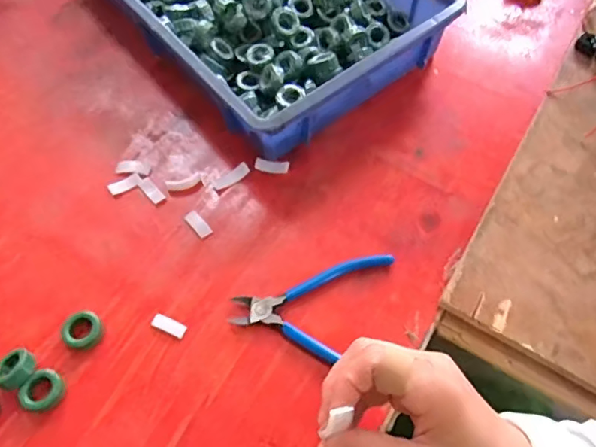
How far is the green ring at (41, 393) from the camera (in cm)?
40.1
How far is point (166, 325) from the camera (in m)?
0.438
